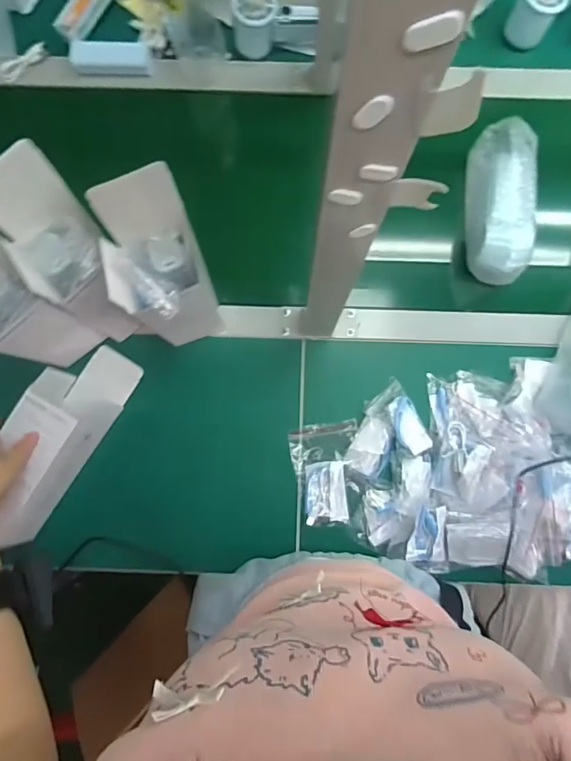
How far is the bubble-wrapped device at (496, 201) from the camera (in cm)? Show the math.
Endpoints: (502, 119), (498, 285)
Physical span ≈ 20.7 cm
Apparent span = √((502 − 498)² + (285 − 119)²) = 166 px
Focal length ≈ 460 px
Depth = focal length × physical span ÷ apparent span = 460 × 20.7 ÷ 166 = 57.4 cm
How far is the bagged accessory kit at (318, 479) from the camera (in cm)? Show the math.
Endpoints: (322, 424), (326, 525)
Physical span ≈ 12.6 cm
Apparent span = √((326 − 322)² + (525 − 424)²) = 101 px
Depth = focal length × physical span ÷ apparent span = 460 × 12.6 ÷ 101 = 57.4 cm
